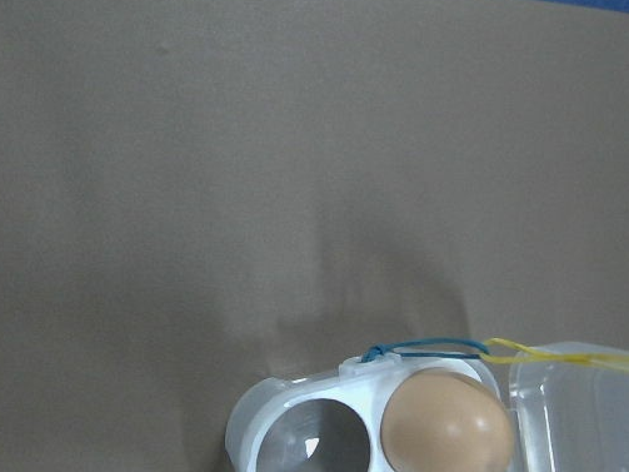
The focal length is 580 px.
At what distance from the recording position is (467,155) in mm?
269

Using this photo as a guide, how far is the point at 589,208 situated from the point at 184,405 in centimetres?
21.9

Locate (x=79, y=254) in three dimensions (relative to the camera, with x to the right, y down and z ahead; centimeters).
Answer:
(-8.2, 0.7, 20.8)

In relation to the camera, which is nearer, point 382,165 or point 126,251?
point 126,251

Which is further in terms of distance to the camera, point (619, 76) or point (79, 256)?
point (619, 76)

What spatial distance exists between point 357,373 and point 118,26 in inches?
6.02

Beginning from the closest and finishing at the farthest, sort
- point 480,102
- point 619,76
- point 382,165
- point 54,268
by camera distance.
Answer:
point 54,268
point 382,165
point 480,102
point 619,76

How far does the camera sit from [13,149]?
203 mm

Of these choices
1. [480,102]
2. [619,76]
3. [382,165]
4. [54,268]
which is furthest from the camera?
[619,76]

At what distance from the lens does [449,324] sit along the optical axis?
26.0cm

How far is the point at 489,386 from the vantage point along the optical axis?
0.722ft

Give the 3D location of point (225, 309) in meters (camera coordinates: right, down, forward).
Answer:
(-0.034, 0.028, 0.225)

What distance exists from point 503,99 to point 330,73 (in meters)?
0.090

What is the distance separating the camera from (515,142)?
10.99 inches

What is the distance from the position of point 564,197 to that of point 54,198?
9.09 inches

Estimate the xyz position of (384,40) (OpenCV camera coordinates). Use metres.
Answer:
(0.031, -0.085, 0.256)

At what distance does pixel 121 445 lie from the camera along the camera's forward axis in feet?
0.684

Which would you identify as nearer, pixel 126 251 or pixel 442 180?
pixel 126 251

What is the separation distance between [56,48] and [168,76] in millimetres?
38

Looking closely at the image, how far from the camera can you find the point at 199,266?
0.729ft

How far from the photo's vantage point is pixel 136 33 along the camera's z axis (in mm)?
219

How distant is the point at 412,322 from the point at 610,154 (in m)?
0.148

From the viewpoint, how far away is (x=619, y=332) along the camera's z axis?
0.296 metres
